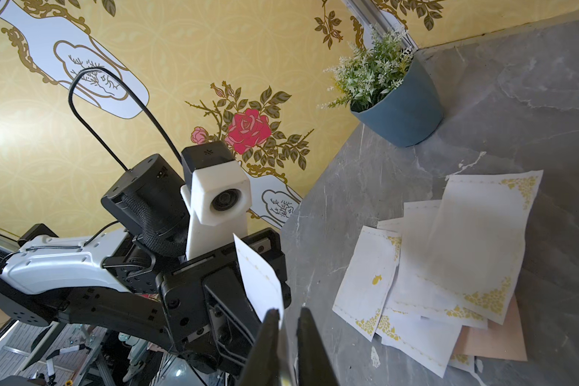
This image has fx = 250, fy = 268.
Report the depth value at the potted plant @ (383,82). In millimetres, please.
around 393 mm
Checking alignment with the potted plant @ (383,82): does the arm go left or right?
right
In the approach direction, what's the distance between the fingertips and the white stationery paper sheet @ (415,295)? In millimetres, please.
around 154 mm
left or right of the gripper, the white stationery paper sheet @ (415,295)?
right
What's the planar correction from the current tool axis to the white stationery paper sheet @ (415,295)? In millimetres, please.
right by 162 mm and down by 168 mm
